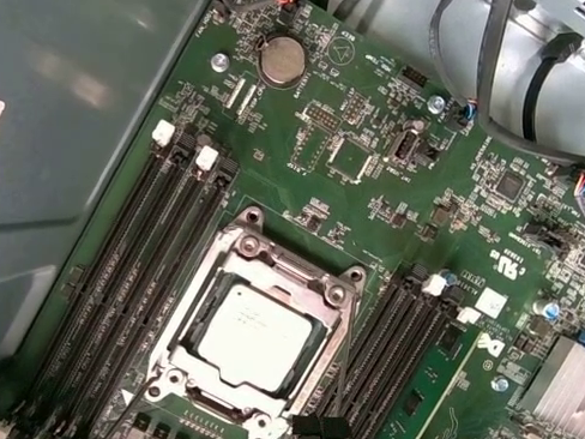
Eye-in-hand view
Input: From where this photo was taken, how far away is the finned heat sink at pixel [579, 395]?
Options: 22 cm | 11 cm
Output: 22 cm
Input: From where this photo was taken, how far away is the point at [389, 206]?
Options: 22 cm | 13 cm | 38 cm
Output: 22 cm
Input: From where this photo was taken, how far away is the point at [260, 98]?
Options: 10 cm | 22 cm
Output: 22 cm
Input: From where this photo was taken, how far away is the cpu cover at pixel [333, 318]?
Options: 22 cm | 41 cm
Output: 22 cm
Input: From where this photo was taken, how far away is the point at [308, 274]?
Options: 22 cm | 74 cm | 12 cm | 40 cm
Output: 22 cm
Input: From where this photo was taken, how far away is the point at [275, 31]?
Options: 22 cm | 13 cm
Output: 22 cm
